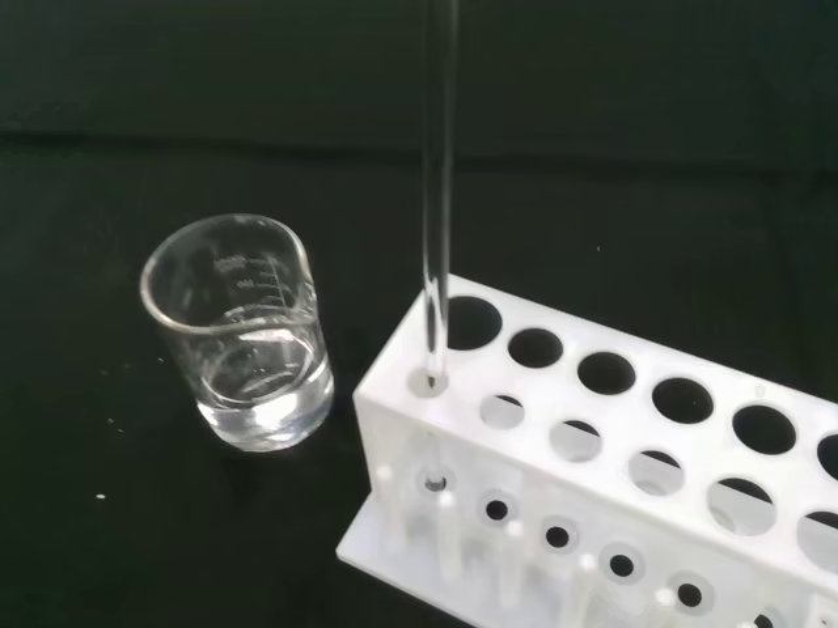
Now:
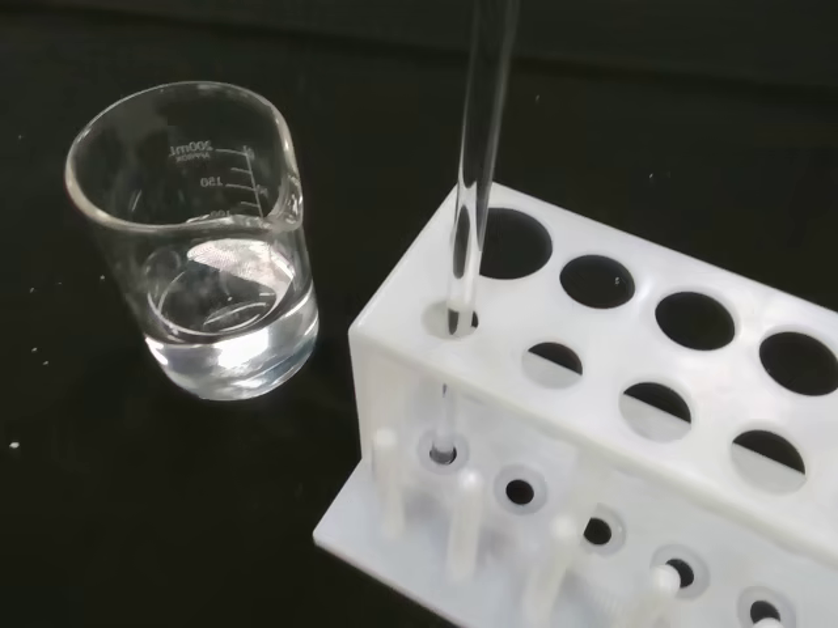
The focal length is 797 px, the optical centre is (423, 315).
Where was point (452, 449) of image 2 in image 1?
[442, 479]
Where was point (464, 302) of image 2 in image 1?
[437, 370]
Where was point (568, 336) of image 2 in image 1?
[514, 390]
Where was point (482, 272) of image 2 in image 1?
[449, 346]
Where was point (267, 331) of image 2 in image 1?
[293, 396]
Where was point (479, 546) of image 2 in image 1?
[466, 553]
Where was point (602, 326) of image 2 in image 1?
[539, 381]
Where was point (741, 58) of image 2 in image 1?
[672, 139]
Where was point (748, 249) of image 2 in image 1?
[676, 303]
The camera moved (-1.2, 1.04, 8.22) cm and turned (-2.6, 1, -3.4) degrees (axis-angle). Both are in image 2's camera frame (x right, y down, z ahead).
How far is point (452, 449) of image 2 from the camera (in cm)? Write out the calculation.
Match in image 1: (442, 479)
Lens distortion: small
Without the rotation = (442, 479) rotated by (2.6, -1, 3.4) degrees = (419, 442)
Parallax in x = 419 - 452 = -33 px
Pixels from centre = 419 - 423 = -4 px
Depth = (focal length · move right - pixels from centre · move ahead) / parallax = (797 · (-1.2) - (-4) · 8.22) / (-33) = (-956.4 - (-32.88)) / (-33) = -923.52 / (-33) = 28.0 cm
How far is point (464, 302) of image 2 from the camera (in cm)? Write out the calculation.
Match in image 1: (437, 370)
Lens distortion: small
Without the rotation = (437, 370) rotated by (2.6, -1, 3.4) degrees = (421, 334)
Parallax in x = 421 - 464 = -43 px
Pixels from centre = 421 - 423 = -2 px
Depth = (focal length · move right - pixels from centre · move ahead) / parallax = (797 · (-1.2) - (-2) · 8.22) / (-43) = (-956.4 - (-16.44)) / (-43) = -939.96 / (-43) = 21.9 cm
